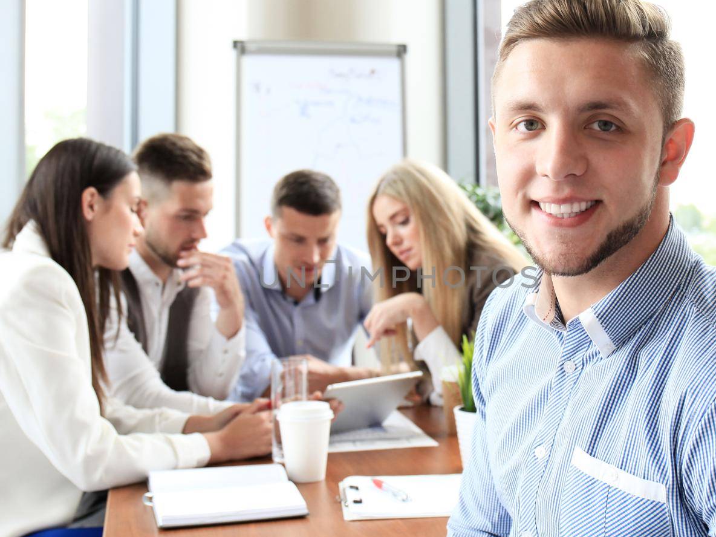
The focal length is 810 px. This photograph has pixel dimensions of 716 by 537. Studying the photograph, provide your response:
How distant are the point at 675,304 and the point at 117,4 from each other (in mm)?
3260

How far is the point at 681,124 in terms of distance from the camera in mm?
940

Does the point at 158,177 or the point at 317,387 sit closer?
the point at 317,387

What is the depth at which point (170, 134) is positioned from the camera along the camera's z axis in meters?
2.79

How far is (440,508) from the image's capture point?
1.35 meters

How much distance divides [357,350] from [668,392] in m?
3.18

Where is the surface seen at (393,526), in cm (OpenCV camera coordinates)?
(6, 41, 128)

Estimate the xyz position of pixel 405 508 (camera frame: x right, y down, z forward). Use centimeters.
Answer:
(8, 40, 135)

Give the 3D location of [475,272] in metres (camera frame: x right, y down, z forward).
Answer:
(0.36, 0.01, 2.47)

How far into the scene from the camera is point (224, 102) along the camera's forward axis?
154 inches

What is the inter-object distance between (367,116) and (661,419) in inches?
126

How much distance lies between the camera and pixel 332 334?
317 cm

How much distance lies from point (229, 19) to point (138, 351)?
2.17 m

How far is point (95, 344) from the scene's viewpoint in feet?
6.36

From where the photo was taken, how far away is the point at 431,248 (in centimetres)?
250

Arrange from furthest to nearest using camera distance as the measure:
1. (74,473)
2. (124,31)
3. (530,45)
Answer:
(124,31)
(74,473)
(530,45)

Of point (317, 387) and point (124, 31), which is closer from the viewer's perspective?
point (317, 387)

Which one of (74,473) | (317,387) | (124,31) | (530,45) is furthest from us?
(124,31)

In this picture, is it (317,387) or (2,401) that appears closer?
(2,401)

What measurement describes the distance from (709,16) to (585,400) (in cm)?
210

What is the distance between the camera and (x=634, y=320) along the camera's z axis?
91 centimetres

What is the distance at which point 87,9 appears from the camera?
11.6ft

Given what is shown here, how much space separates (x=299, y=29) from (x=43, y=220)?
244cm
